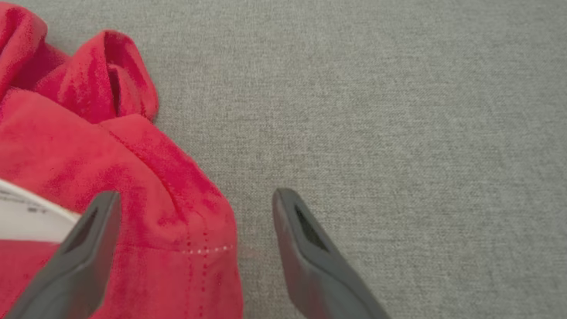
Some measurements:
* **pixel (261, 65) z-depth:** 20.0 centimeters
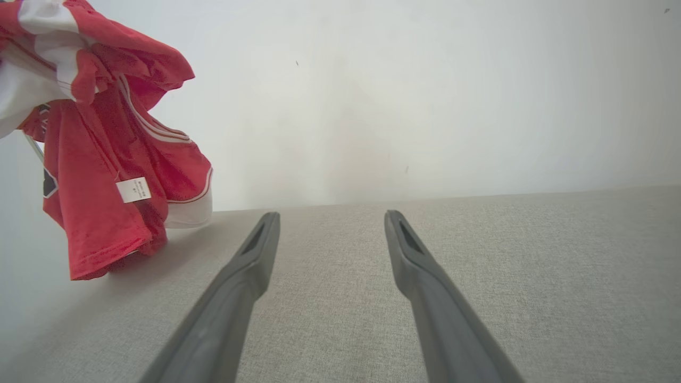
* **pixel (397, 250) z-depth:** 9.0 centimeters
